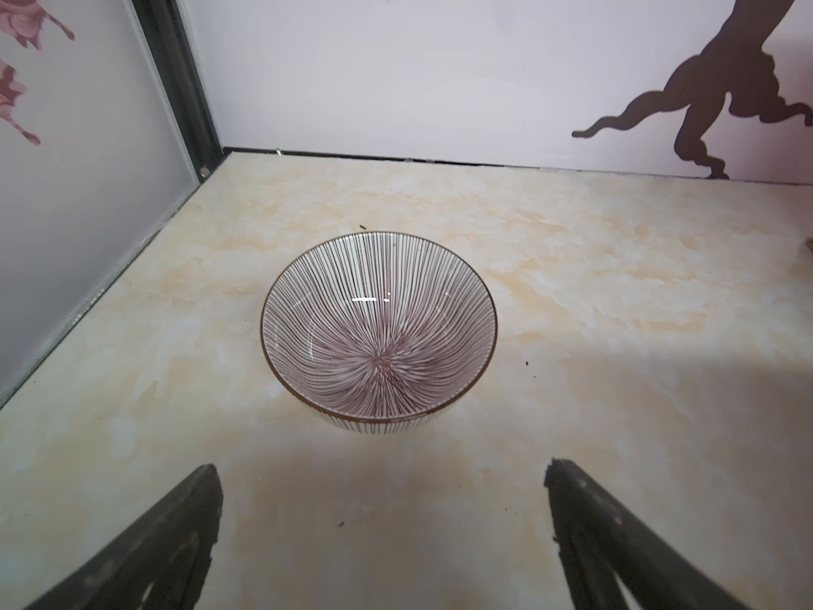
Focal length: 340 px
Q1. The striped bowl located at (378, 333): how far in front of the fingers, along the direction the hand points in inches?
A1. 4.4 inches

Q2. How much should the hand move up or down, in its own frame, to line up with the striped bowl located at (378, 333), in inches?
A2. 1.0 inches down

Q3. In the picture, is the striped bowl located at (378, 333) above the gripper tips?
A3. yes

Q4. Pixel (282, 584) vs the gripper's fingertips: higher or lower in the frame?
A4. lower

